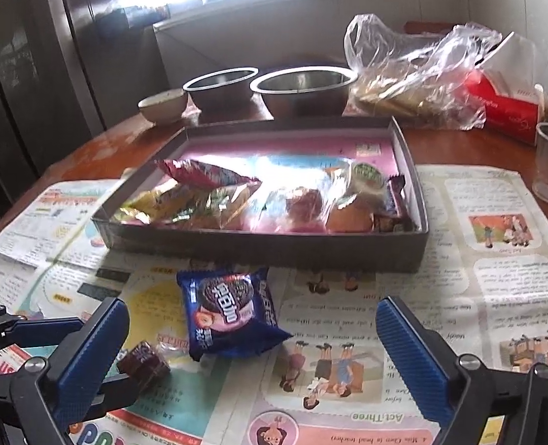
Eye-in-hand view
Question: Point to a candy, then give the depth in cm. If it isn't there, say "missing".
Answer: (145, 363), 16.1 cm

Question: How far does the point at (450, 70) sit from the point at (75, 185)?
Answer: 59.4 cm.

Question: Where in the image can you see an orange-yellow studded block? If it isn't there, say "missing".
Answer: missing

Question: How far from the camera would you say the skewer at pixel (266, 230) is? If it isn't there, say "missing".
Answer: missing

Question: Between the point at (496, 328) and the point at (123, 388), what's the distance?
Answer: 23.1 cm.

